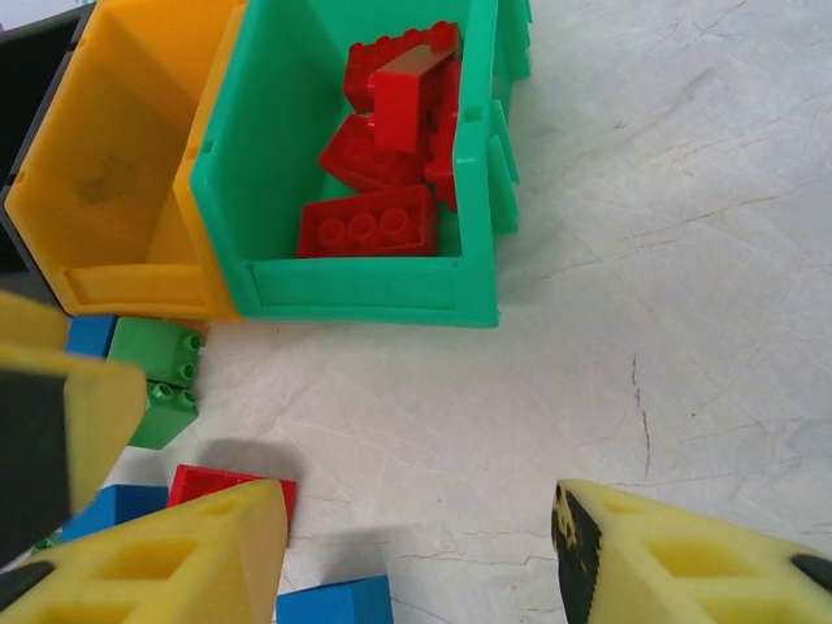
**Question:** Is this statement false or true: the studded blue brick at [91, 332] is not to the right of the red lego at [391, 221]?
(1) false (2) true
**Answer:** 2

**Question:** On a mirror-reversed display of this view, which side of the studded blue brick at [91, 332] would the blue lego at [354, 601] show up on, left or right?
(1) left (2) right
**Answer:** 1

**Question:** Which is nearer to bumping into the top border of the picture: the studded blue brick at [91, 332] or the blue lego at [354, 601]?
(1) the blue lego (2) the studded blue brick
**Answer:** 2

